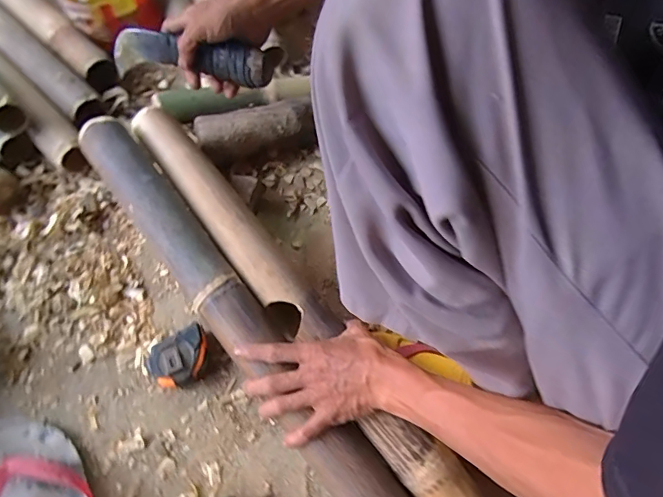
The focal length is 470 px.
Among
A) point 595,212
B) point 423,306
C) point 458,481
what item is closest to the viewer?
point 595,212

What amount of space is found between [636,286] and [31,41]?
78.6cm

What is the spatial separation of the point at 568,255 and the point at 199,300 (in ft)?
1.250

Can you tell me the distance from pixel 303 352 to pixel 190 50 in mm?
335

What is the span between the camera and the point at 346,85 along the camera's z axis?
0.177m

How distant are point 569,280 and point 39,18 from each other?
0.821 m

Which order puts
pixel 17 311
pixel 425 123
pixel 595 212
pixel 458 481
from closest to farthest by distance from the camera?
pixel 425 123
pixel 595 212
pixel 458 481
pixel 17 311

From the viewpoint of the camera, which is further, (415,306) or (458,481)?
(458,481)

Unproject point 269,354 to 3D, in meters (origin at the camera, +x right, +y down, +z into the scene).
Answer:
(-0.061, 0.103, 0.451)

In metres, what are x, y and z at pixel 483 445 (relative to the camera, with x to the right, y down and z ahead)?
(0.102, 0.133, 0.319)

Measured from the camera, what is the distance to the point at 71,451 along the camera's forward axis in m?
0.479

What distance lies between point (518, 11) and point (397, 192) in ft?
0.240

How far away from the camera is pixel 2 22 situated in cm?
62.7

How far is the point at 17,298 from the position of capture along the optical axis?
1.807 ft

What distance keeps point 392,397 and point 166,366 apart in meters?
0.254

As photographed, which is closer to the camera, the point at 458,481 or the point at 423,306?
the point at 423,306

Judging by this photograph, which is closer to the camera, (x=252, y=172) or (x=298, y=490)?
(x=298, y=490)

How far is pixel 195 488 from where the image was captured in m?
0.483

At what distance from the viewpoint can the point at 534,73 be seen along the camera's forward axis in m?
0.166

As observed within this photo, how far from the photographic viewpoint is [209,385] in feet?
1.741

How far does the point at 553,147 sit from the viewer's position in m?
0.176

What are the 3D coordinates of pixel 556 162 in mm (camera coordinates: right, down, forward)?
(84, -32, 178)

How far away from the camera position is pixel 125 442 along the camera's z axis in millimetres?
496
